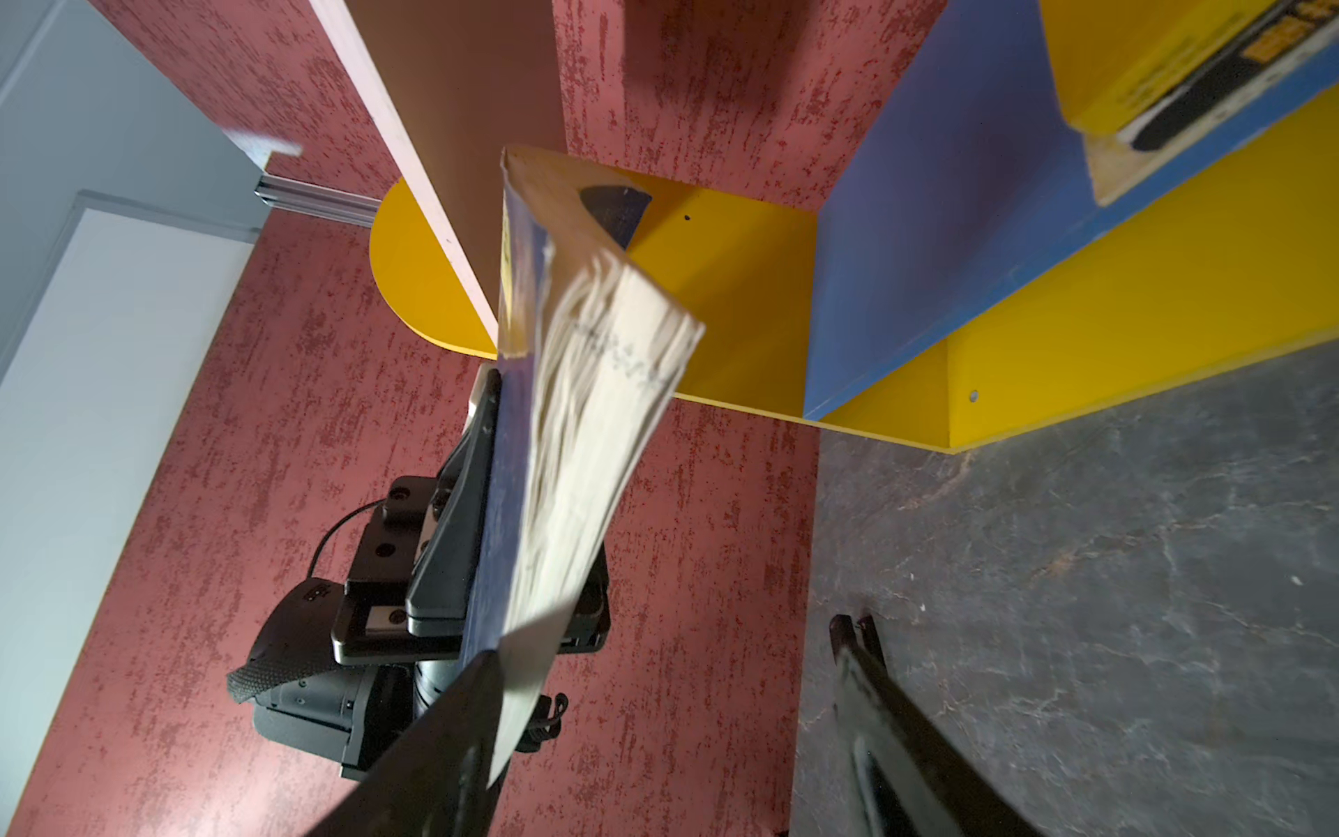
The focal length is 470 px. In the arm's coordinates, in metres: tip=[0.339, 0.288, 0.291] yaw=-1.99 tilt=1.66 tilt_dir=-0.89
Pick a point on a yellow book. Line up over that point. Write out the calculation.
Yellow book: at (1127, 47)
Going straight down, the gripper lands at: (656, 675)
Offset right in the image ~ 0.161 m
Offset up in the image ~ 0.025 m
Image right, in the arm's axes = (cos(yaw), sin(yaw)) = (cos(-1.99), sin(-1.99)) = (-0.407, -0.913)
Image up, in the arm's axes = (-sin(yaw), cos(yaw)) = (0.913, -0.407)
Move = offset right * image right + offset up * image up = 0.161 * (-0.407, -0.913) + 0.025 * (0.913, -0.407) = (-0.043, -0.157) m
Target = tip + move = (0.339, 0.288) + (-0.043, -0.157) = (0.296, 0.131) m
Length of the move = sqrt((-0.043)**2 + (-0.157)**2) = 0.163 m
Already lined up (within 0.02 m)? 0.163 >= 0.02, so no
